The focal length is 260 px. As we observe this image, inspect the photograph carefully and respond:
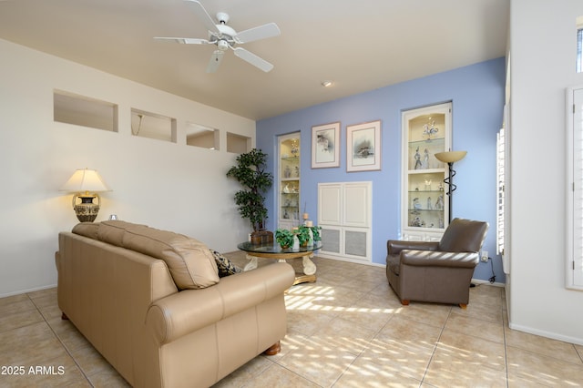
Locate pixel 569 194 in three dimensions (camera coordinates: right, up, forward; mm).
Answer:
(2082, -3, 1949)

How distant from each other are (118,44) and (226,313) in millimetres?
3237

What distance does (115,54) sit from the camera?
314 centimetres

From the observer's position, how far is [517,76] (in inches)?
84.0

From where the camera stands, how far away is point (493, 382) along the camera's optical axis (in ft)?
5.06

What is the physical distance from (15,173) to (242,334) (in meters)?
3.37

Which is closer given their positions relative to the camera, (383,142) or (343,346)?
(343,346)

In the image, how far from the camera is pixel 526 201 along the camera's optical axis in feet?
6.95

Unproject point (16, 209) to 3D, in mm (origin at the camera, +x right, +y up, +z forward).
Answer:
(-3148, -183, 2986)

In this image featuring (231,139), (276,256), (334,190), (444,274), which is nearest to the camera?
(444,274)

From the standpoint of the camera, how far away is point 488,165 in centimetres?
332

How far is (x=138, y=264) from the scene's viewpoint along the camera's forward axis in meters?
1.28

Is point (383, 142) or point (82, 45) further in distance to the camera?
point (383, 142)

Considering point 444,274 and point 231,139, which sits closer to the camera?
point 444,274

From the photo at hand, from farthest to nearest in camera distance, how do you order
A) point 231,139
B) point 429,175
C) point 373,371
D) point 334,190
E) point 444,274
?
point 231,139 > point 334,190 > point 429,175 > point 444,274 > point 373,371

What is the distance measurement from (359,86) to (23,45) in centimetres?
430

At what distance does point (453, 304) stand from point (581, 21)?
2622 mm

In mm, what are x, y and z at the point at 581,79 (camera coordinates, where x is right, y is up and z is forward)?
(2153, 848, 1934)

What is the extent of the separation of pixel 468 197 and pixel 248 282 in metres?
3.28

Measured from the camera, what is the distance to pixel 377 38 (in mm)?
2857

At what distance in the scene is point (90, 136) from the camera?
3508 mm

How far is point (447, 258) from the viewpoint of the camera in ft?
8.30

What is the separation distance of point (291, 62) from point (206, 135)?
4704 millimetres
